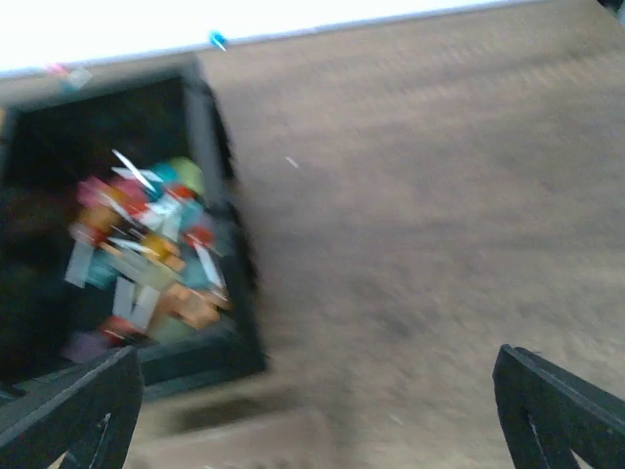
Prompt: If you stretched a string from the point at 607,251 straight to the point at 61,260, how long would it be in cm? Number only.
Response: 32.3

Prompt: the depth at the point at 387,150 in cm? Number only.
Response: 27.9

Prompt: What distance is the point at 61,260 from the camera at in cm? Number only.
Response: 22.5

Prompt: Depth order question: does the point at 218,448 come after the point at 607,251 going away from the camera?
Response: No.

